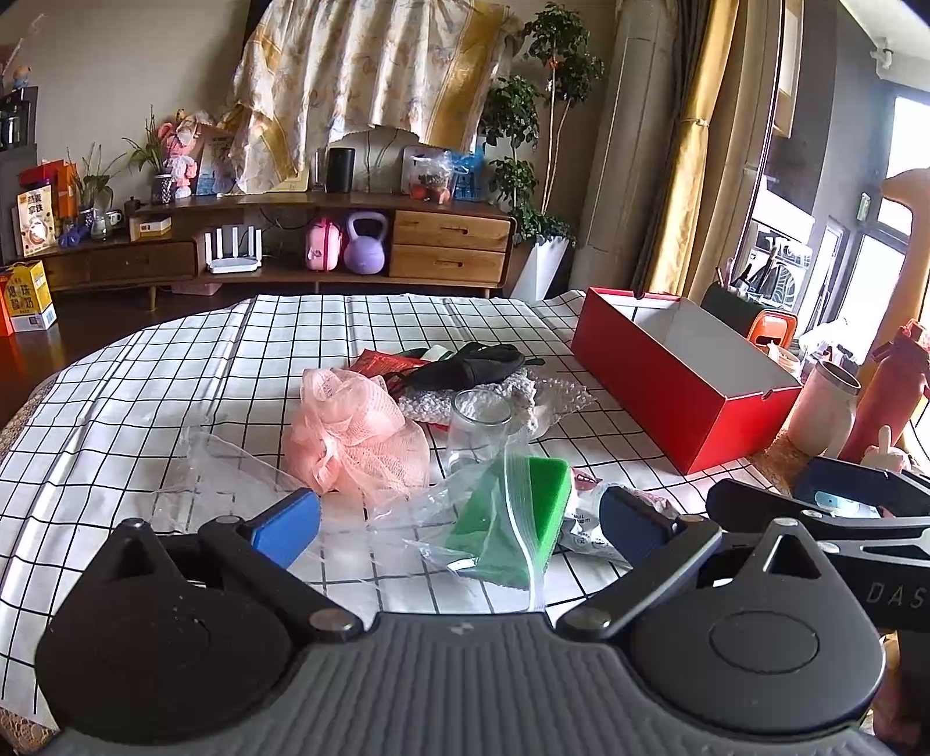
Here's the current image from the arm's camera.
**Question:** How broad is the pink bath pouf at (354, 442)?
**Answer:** 12.1 cm

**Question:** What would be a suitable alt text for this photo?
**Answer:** A robot gripper reaches toward a table with a checked cloth and assorted household items in a living room.

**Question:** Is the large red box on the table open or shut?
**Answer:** The large red box is open at the top.

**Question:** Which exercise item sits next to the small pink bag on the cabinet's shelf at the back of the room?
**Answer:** A purple kettlebell

